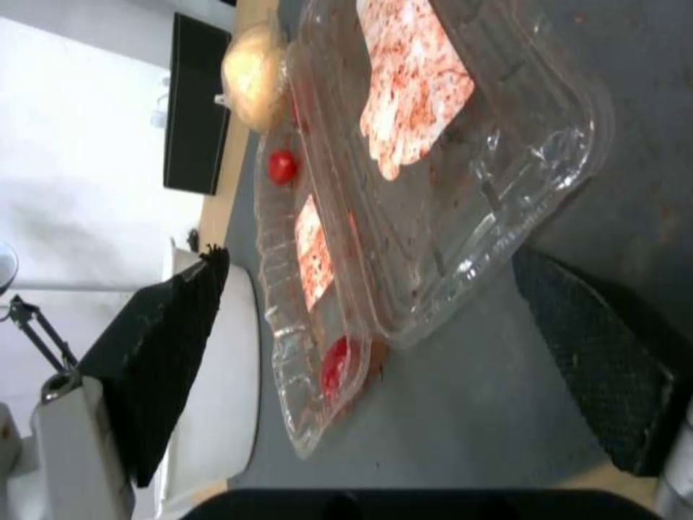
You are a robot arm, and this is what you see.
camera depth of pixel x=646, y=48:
9.8cm.
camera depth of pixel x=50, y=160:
69.9cm.
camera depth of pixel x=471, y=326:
14.7cm.
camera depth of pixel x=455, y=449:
15.2cm.
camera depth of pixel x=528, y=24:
13.0cm.
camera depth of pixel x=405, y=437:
18.1cm.
